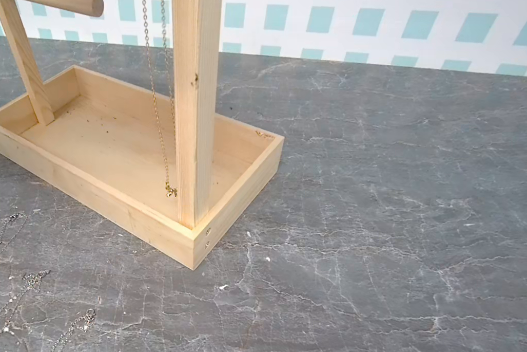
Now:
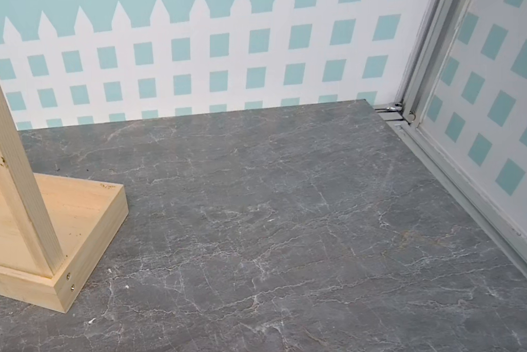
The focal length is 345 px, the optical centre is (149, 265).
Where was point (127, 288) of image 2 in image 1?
[267, 260]
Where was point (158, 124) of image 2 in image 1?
[323, 68]
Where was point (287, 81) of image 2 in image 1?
[520, 39]
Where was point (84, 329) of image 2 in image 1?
[214, 294]
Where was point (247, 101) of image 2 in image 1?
[449, 58]
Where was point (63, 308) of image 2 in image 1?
[193, 263]
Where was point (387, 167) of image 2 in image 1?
out of view
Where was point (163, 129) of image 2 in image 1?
[329, 76]
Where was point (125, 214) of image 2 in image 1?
[274, 171]
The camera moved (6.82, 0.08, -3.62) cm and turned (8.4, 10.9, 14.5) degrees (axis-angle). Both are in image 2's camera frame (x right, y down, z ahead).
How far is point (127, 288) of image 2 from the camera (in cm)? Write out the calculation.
Match in image 1: (267, 260)
Lens distortion: small
Without the rotation = (267, 260) rotated by (-8.4, -10.9, -14.5) degrees = (200, 289)
Disparity in x = 200 − 127 = 73 px
Pixels from centre = 200 − 149 = 51 px
Depth = (focal length × move right − pixels from centre × move ahead) ÷ disparity = (345 × 6.82 − 51 × (-3.62)) ÷ 73 = (2352.9 − (-184.62)) ÷ 73 = 2537.52 ÷ 73 = 34.8 cm
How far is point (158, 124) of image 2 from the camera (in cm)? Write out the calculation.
Match in image 1: (323, 68)
Lens distortion: small, but non-square pixels can throw off triangulation
Depth by eye ≈ 59.1 cm
